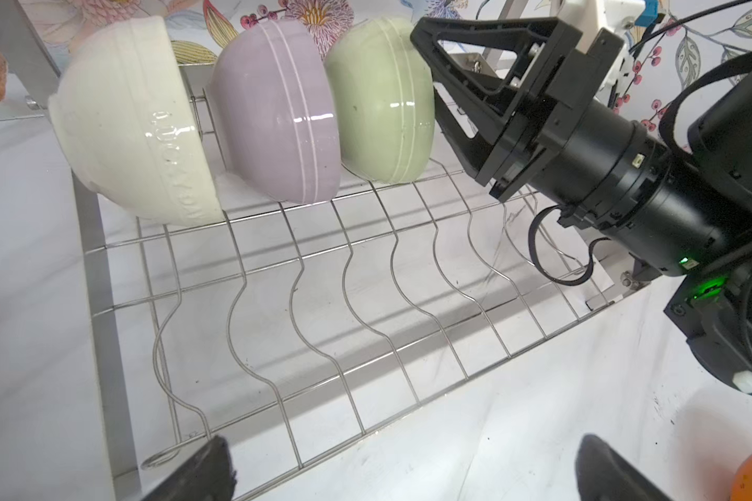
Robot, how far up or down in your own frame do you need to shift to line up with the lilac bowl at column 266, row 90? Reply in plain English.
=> The TCP, moving up or down in the tool frame to center on the lilac bowl at column 266, row 90, needs to go 7.7 cm up.
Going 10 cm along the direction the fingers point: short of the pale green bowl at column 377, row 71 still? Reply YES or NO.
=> YES
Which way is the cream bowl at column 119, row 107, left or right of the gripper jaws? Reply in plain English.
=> Compared with the jaws, the cream bowl at column 119, row 107 is off to the left.
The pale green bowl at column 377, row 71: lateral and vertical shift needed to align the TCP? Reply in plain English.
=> Lining the jaws up with the pale green bowl at column 377, row 71 requires a translation of 1.5 cm to the left and 8.6 cm up.
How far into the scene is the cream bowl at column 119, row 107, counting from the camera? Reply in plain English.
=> The cream bowl at column 119, row 107 has a depth from the camera of 16.9 cm.
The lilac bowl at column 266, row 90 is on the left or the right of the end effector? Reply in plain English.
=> With respect to the fingers, the lilac bowl at column 266, row 90 is located on the left.
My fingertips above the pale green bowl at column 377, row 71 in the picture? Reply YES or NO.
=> NO.
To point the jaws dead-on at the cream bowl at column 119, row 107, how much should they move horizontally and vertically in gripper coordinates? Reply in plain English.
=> Aligning the claw with the cream bowl at column 119, row 107 in the gripper's frame takes 13.6 cm to the left and 7.2 cm up.
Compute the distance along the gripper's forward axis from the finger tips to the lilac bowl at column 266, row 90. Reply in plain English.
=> Only counting the approach direction, the lilac bowl at column 266, row 90 is forward of the fingertip plane by 15.6 cm.
